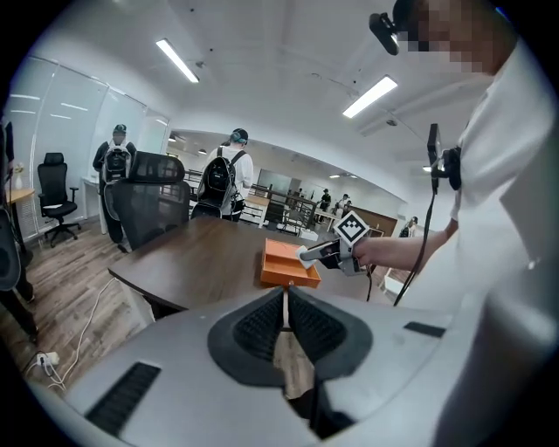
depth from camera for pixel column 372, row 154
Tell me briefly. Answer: Estimated at 10.8 feet.
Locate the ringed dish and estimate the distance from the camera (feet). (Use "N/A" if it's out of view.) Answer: N/A
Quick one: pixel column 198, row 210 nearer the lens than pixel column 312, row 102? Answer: yes
